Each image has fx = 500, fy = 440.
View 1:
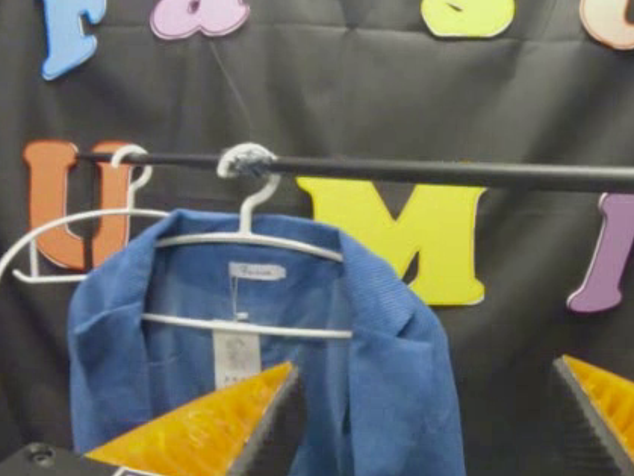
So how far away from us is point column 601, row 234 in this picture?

around 84.6 centimetres

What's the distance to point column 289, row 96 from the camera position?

around 88.4 centimetres

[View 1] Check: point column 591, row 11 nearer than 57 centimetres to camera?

nope

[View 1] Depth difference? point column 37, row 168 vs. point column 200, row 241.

around 45.6 centimetres

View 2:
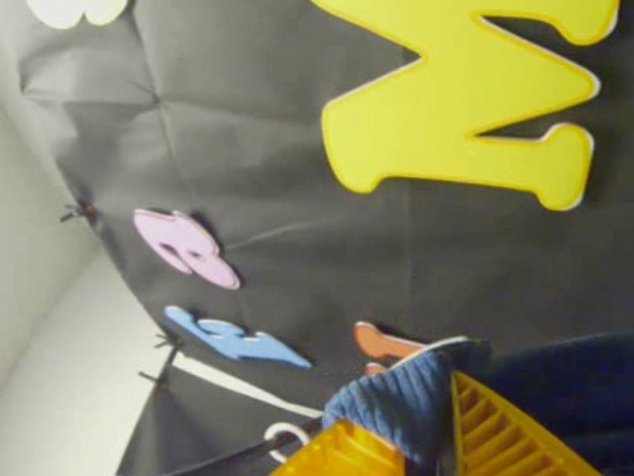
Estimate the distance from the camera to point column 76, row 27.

around 61.7 centimetres

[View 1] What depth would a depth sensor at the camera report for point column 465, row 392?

around 92.3 centimetres

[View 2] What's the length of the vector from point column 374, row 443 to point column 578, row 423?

around 6.7 centimetres

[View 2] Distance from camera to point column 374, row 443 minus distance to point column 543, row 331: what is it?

around -49.8 centimetres

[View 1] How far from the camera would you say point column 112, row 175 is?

around 91.5 centimetres

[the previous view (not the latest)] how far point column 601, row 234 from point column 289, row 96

around 68.8 centimetres

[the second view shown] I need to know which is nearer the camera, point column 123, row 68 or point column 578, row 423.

point column 578, row 423

